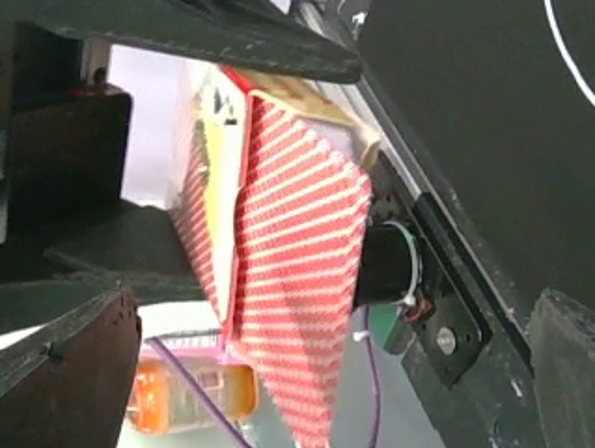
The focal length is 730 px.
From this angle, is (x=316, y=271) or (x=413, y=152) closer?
(x=316, y=271)

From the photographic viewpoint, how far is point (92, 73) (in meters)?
0.224

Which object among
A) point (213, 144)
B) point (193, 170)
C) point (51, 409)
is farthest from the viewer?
point (193, 170)

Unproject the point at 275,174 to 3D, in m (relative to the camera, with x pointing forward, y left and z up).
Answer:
(0.161, 0.005, 0.011)

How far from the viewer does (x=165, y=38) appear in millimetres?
181

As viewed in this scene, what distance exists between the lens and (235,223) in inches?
7.18

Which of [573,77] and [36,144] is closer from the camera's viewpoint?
[36,144]

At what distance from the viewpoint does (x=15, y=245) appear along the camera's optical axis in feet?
0.711

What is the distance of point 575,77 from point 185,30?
0.297m

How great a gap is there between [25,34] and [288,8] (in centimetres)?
56.8

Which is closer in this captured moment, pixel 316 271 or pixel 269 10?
pixel 316 271

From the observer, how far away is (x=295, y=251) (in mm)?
153

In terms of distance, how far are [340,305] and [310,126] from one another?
0.037 metres

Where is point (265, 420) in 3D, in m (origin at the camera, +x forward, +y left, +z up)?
(0.917, 0.038, -0.244)

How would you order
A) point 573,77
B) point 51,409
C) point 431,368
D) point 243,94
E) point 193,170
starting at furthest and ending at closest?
point 431,368 → point 573,77 → point 193,170 → point 243,94 → point 51,409

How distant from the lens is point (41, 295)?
8.14 inches

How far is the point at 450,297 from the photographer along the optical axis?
528 mm

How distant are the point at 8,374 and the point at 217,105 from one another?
103 millimetres

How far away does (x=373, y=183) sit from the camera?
61.8 cm

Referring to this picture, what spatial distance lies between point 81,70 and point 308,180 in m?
0.106

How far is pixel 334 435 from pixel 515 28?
453 mm

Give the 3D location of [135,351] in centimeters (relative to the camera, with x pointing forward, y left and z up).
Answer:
(14.7, 3.2, -2.5)

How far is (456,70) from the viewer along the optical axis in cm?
51.0
